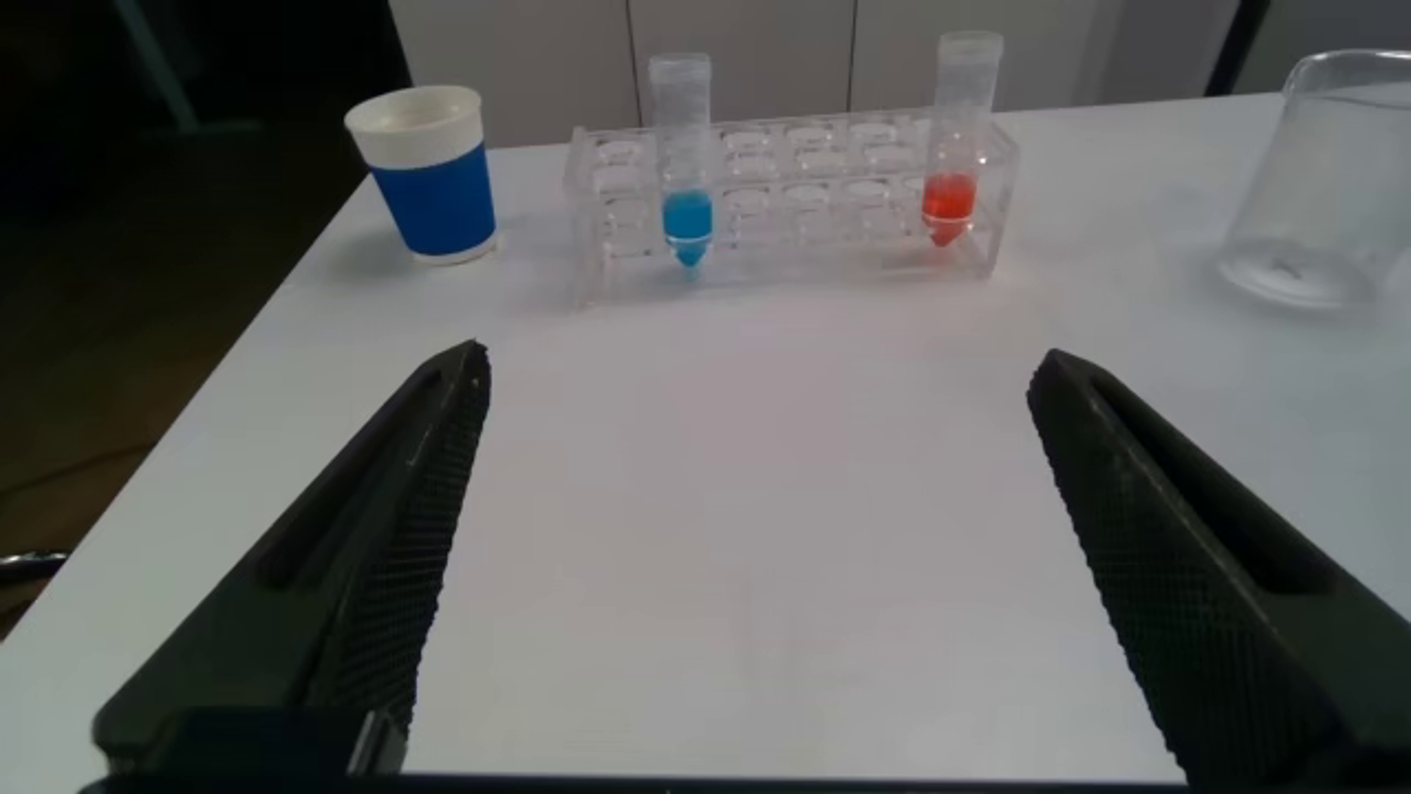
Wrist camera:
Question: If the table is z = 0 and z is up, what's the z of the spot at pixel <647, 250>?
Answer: approx. 0.024 meters

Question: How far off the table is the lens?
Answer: approx. 0.226 meters

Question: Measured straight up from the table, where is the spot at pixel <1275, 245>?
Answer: approx. 0.026 meters

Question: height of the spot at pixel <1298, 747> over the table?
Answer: approx. 0.156 meters

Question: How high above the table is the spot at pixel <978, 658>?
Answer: approx. 0.000 meters

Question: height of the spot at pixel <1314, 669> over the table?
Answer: approx. 0.162 meters

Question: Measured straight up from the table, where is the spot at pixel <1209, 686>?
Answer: approx. 0.149 meters

